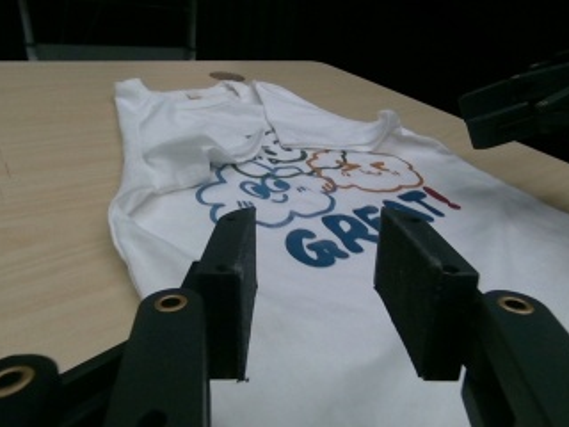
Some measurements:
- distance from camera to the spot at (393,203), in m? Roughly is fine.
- 0.30 metres.
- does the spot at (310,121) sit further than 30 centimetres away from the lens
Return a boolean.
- True
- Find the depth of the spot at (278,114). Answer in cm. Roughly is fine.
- 42 centimetres.
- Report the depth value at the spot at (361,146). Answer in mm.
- 388 millimetres.
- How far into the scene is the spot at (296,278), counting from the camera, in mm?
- 210 millimetres.
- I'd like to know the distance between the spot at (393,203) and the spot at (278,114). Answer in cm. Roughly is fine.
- 18 centimetres.
